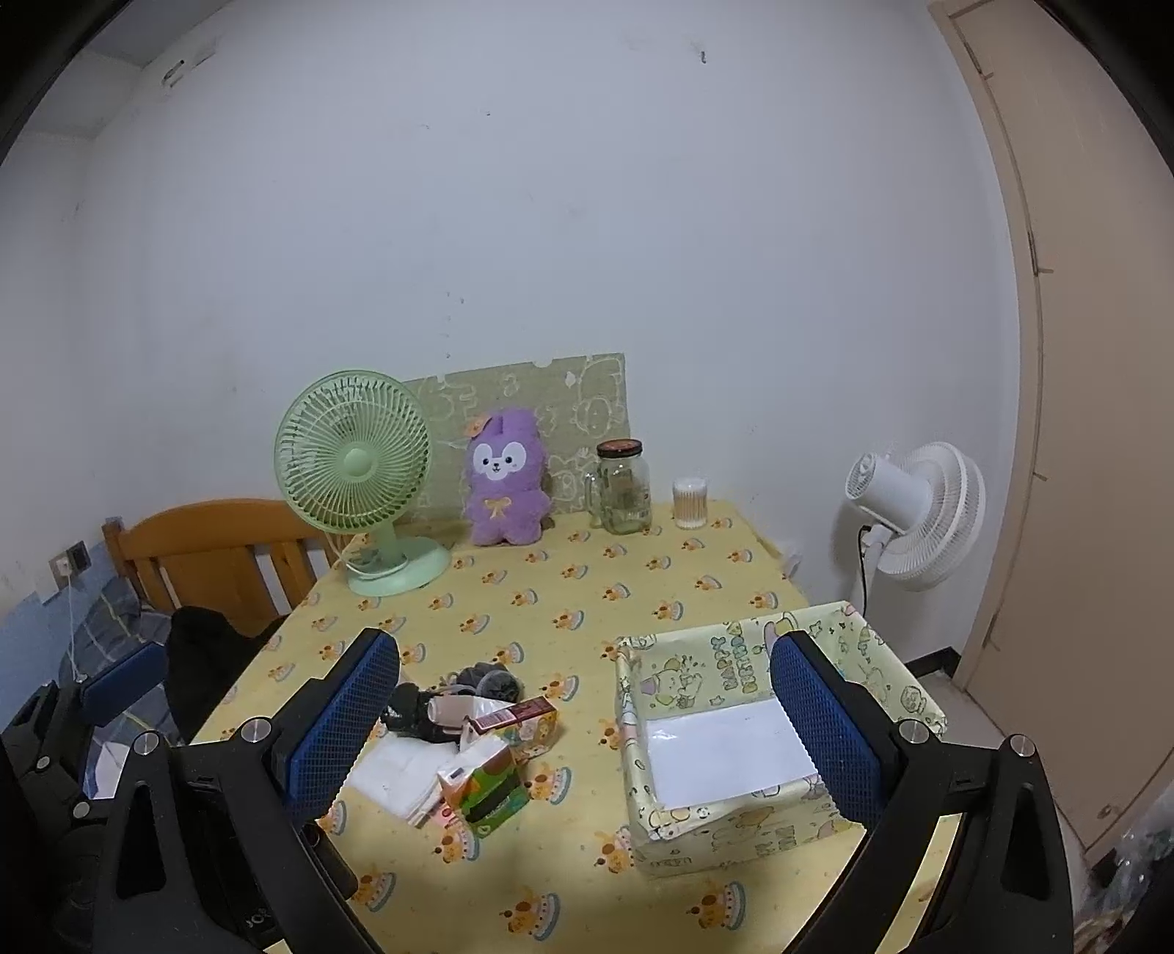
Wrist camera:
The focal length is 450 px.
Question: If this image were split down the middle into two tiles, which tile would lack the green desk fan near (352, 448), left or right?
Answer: right

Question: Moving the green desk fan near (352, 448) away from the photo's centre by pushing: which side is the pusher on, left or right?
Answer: right

